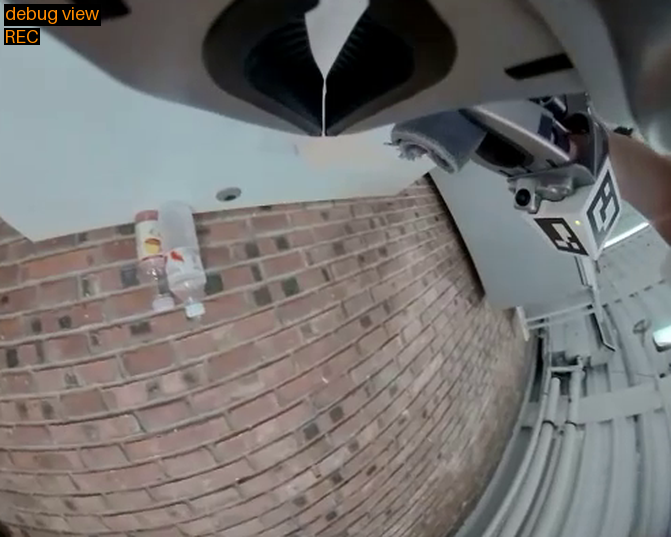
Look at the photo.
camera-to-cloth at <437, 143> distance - 12 cm
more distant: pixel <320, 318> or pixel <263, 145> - pixel <320, 318>
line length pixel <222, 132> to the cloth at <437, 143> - 29 cm
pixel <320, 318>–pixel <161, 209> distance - 45 cm
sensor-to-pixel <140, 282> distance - 33 cm
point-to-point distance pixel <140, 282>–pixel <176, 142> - 31 cm
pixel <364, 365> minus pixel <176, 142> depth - 37 cm
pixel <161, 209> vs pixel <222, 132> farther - pixel <161, 209>
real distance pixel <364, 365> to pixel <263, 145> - 61 cm
